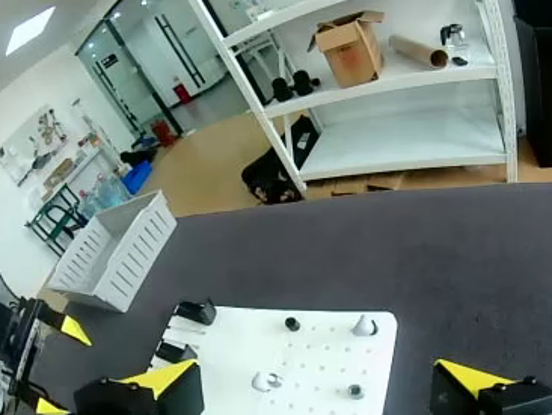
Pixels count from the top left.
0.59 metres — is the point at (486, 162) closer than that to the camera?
No
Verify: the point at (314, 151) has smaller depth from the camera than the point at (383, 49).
No
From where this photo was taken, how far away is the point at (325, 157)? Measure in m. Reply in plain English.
Maybe 1.79 metres.
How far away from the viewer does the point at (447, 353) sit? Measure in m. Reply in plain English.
Close to 0.21 metres.
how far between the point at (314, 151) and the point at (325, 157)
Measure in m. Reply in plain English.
Looks like 0.13 metres.
